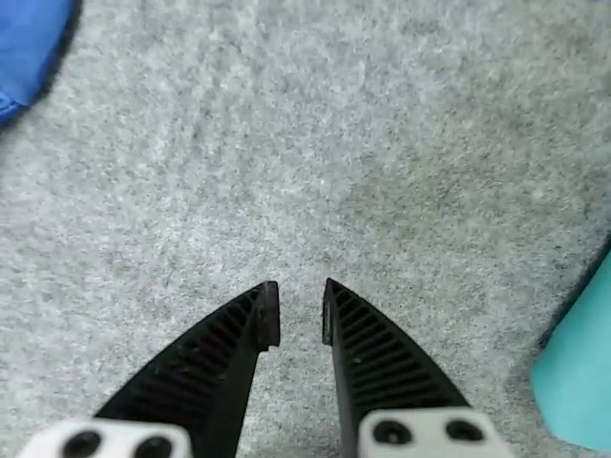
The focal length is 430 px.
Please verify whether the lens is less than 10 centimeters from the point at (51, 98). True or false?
false
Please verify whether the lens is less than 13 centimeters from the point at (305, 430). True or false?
false
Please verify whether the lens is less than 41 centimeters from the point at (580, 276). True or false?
true
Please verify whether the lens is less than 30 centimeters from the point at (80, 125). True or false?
true
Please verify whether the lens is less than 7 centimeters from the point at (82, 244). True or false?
false
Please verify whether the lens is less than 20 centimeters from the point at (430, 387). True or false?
true
